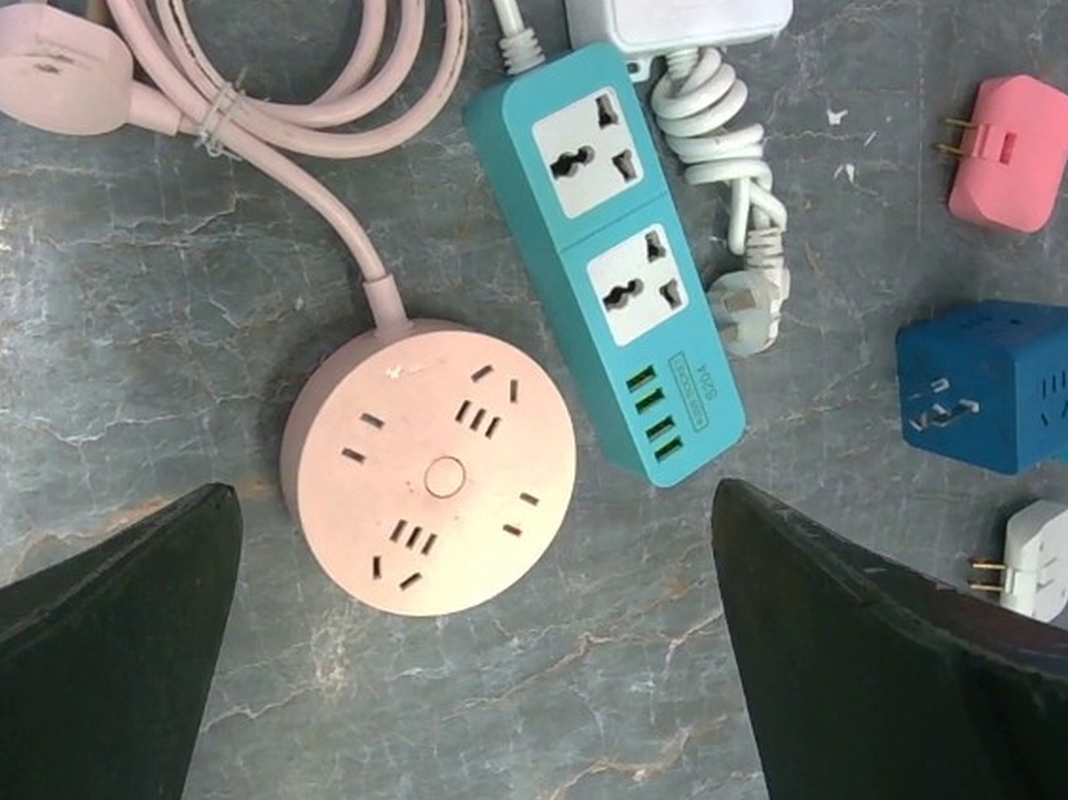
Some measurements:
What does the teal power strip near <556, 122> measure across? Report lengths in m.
~0.054 meters
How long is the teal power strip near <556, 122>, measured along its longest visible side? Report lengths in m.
~0.157 meters
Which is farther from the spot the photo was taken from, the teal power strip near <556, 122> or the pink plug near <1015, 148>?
the pink plug
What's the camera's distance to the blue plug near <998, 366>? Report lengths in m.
~0.341 meters
